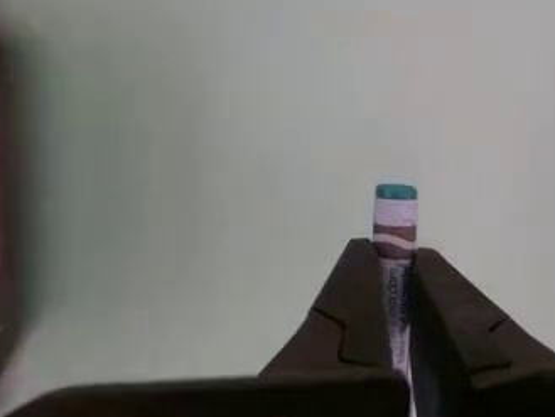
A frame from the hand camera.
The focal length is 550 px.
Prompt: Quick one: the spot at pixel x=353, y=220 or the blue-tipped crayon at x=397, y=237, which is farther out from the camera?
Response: The spot at pixel x=353, y=220.

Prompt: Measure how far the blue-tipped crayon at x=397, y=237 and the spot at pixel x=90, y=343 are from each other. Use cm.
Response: 20.3 cm.

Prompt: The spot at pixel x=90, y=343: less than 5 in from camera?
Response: No.

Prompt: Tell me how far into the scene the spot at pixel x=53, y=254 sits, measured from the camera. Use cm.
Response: 25.4 cm.

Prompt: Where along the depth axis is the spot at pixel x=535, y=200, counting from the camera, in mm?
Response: 238 mm.

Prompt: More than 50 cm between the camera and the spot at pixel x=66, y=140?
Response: No.

